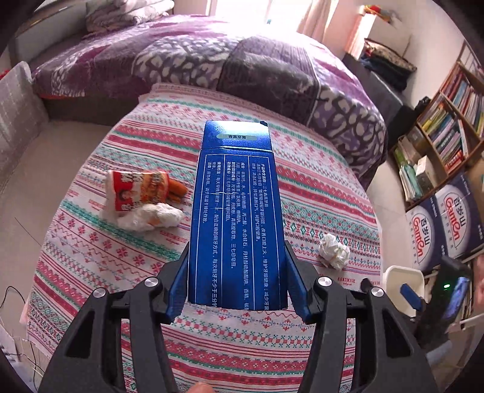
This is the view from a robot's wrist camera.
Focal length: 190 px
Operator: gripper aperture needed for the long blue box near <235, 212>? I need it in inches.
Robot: 2.2
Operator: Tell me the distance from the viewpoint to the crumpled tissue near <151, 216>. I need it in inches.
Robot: 8.5
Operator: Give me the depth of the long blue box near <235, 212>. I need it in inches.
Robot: 4.4
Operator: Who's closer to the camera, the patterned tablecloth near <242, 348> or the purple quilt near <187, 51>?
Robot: patterned tablecloth
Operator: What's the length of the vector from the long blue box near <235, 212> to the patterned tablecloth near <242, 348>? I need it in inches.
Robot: 7.7
